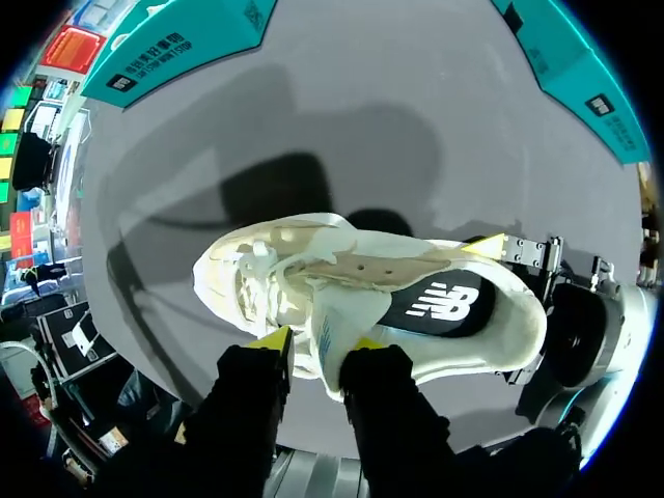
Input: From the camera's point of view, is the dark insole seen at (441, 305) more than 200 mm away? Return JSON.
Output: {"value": false}
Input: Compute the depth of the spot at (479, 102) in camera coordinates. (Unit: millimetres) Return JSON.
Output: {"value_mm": 154}
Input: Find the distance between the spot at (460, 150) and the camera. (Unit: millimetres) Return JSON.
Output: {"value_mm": 171}
